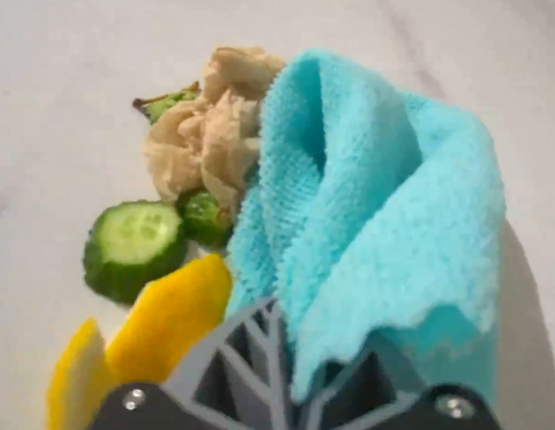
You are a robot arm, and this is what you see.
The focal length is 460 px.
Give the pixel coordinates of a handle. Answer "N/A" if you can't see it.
N/A
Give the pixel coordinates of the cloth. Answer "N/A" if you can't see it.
column 363, row 203
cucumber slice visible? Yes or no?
yes
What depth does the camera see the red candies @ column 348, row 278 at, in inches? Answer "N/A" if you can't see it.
N/A
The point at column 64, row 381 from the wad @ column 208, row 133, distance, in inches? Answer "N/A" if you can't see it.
~2.8 inches
